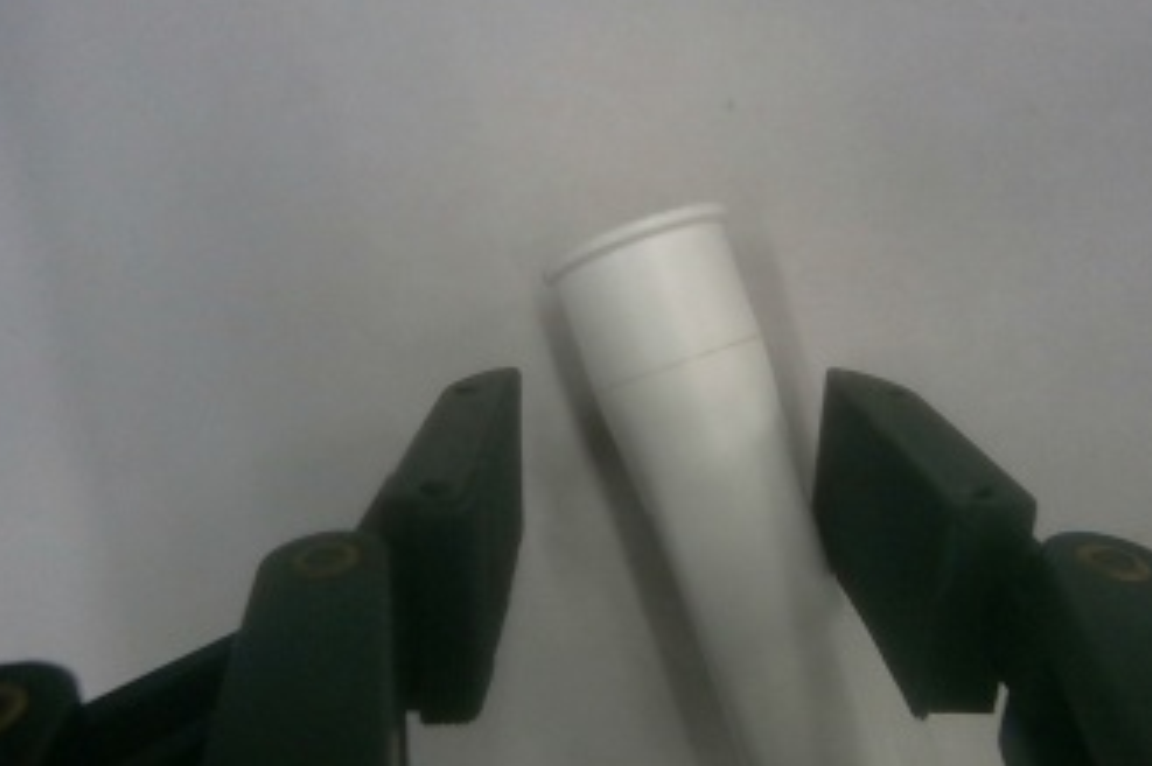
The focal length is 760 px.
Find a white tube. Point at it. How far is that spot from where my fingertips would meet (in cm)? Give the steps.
Where the fingertips would meet: pixel (661, 433), depth ≈ 11.2 cm
White tube: pixel (656, 306), depth ≈ 9.3 cm
Ahead = object depth - fingertip depth = 9.3 - 11.2 = -1.9 cm
Right of the fingertips ≈ -0.2 cm
Down from the fingertips ≈ -1.7 cm
Distance = √(ahead² + right² + down²) = √((-1.9)² + (-0.2)² + (-1.7)²) = 2.6 cm
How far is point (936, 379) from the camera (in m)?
0.117
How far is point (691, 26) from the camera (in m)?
0.120
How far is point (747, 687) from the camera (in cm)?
9.6
